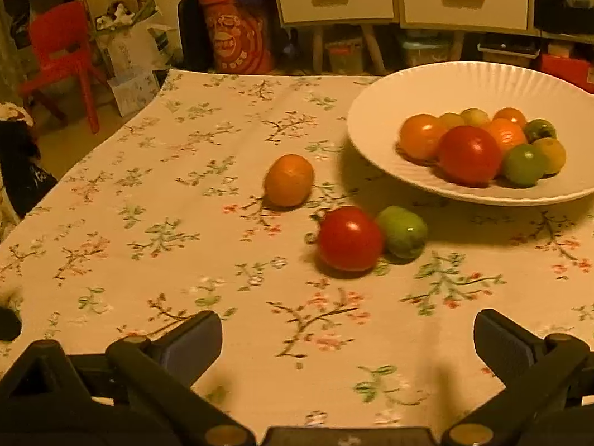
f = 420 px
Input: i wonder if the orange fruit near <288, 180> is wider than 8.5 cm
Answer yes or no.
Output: No
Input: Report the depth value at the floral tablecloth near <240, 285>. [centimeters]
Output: Close to 24.2 cm.
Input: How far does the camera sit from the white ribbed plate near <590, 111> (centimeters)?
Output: The white ribbed plate near <590, 111> sits about 28.8 cm away.
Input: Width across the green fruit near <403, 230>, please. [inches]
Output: It measures about 1.0 in.
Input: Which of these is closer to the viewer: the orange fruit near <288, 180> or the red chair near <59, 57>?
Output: The nearer one is the orange fruit.
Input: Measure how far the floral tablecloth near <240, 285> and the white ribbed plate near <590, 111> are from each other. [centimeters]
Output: Close to 29.5 cm.
